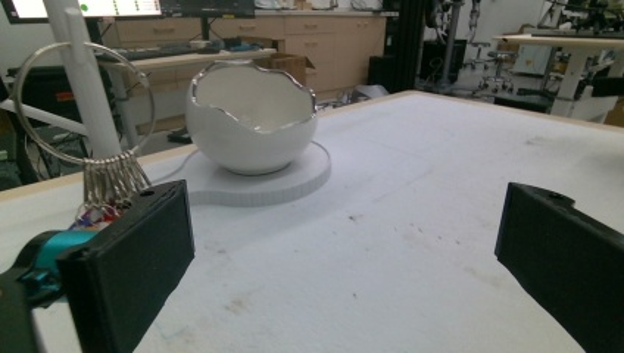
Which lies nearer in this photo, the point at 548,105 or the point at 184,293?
the point at 184,293

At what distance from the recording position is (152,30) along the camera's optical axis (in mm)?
2155

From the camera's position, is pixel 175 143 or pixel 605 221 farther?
pixel 175 143

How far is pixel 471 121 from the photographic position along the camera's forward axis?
547 mm

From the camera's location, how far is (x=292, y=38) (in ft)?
9.355

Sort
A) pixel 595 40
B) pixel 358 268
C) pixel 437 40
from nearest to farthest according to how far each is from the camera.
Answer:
pixel 358 268, pixel 595 40, pixel 437 40

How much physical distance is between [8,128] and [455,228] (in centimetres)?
256.8

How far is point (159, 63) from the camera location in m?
1.264

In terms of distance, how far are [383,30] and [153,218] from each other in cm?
389.9

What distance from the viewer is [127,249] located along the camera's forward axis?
2.41 inches

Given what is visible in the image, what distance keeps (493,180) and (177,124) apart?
2477 mm

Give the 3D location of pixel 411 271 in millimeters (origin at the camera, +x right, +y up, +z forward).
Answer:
(71, -68, 230)

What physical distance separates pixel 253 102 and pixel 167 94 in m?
1.637

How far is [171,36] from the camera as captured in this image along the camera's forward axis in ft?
7.321

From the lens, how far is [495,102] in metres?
2.103

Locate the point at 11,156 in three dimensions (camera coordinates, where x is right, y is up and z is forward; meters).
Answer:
(-1.094, 0.072, 1.151)

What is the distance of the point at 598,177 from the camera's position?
361 millimetres
